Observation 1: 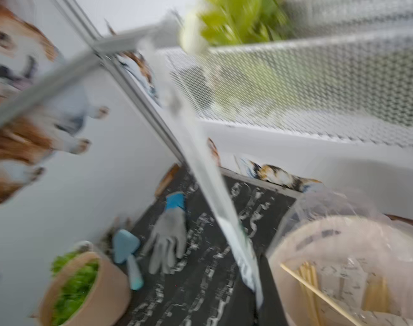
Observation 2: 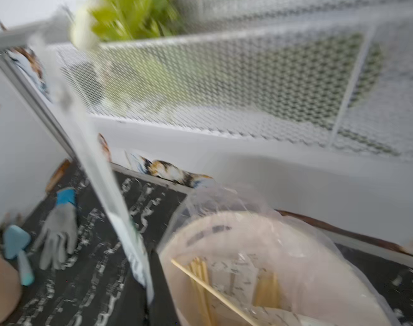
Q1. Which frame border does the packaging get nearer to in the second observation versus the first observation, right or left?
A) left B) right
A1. A

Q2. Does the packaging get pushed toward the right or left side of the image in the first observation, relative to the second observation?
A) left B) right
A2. B

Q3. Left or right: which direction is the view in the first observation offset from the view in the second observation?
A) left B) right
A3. A

